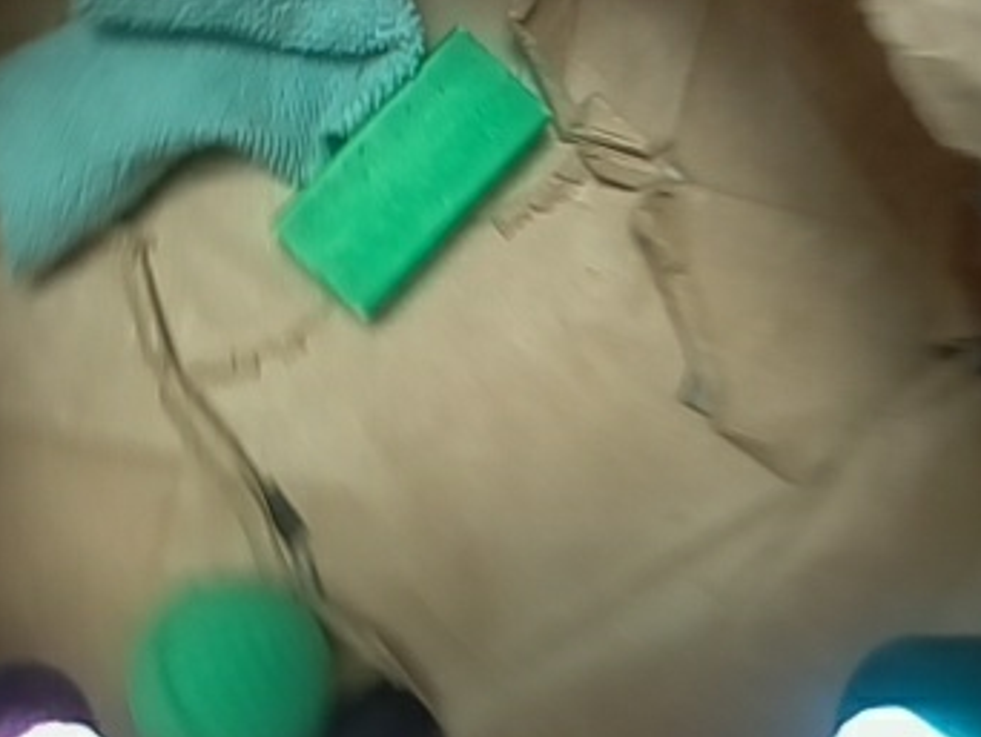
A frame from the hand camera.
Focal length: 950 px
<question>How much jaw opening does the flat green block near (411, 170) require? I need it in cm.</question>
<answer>About 3.0 cm</answer>
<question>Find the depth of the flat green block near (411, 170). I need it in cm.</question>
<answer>About 20.4 cm</answer>
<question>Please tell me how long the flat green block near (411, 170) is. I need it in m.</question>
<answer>About 0.063 m</answer>
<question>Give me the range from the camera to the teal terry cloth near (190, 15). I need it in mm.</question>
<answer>About 189 mm</answer>
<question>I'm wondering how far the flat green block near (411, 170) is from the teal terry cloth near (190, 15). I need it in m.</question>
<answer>About 0.055 m</answer>
